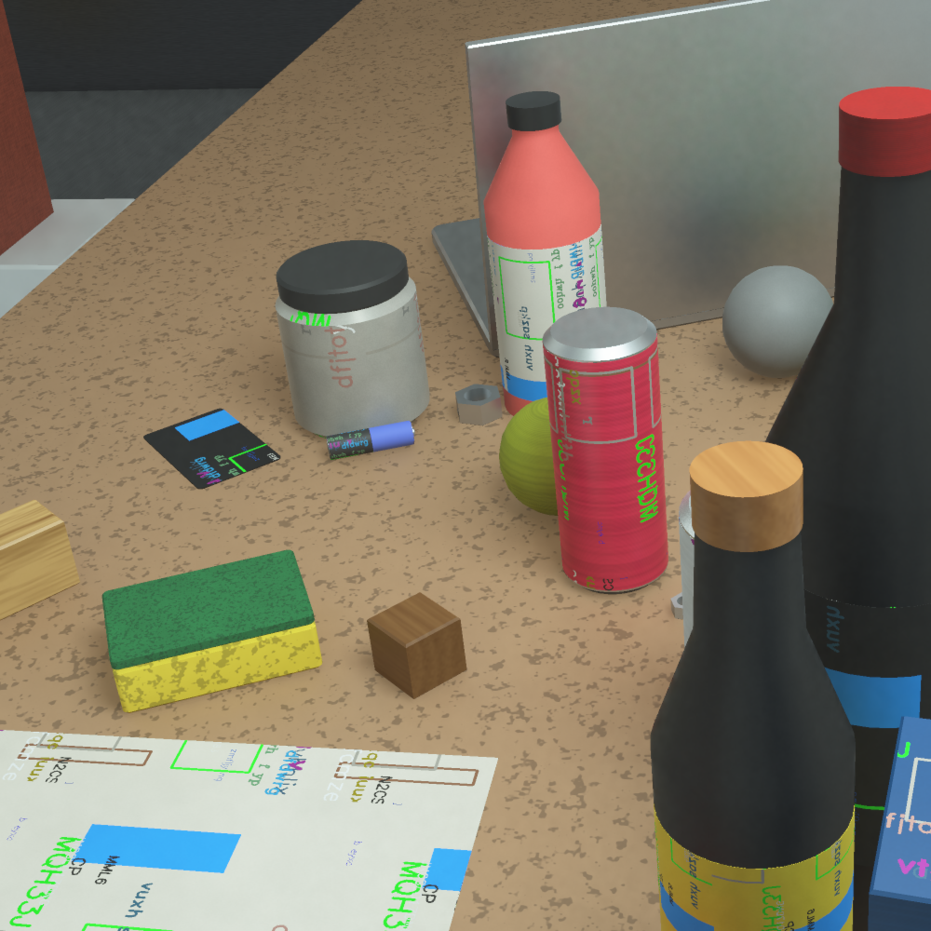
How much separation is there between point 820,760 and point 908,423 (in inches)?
4.18

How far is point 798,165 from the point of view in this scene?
1.00m

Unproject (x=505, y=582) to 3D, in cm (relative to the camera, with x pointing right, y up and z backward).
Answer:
(2.0, -5.9, -81.2)

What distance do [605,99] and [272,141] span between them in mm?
599

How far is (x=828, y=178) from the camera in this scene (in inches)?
39.64

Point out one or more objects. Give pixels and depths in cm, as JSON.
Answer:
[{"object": "ball", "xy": [775, 319], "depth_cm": 93.0}, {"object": "card", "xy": [211, 448], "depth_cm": 96.8}]

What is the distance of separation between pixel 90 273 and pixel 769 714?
2.953 ft

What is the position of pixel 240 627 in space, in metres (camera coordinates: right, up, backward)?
(-0.104, -0.075, -0.746)

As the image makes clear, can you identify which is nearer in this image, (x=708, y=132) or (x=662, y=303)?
(x=708, y=132)

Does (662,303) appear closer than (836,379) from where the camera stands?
No

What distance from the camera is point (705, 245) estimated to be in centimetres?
101.6

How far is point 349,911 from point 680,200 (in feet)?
1.73

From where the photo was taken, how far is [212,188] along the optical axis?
138.0cm

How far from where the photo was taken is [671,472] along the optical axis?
889 mm

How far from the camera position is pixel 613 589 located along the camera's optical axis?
0.79 metres

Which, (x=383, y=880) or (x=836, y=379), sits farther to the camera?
(x=383, y=880)

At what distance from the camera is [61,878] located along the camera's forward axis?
0.66m

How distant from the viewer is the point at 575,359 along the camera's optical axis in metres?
0.73
